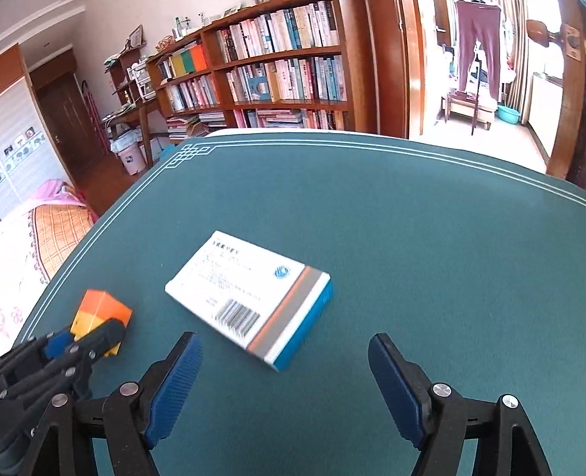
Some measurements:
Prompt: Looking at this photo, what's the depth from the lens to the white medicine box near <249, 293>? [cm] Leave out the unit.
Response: 15.5

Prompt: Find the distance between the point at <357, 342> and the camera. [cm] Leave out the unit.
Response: 14.2

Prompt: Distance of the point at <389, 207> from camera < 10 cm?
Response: no

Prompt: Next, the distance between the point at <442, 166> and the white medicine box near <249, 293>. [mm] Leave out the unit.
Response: 238

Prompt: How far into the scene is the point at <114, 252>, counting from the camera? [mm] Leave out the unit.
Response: 254

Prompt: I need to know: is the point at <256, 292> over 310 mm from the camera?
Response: no

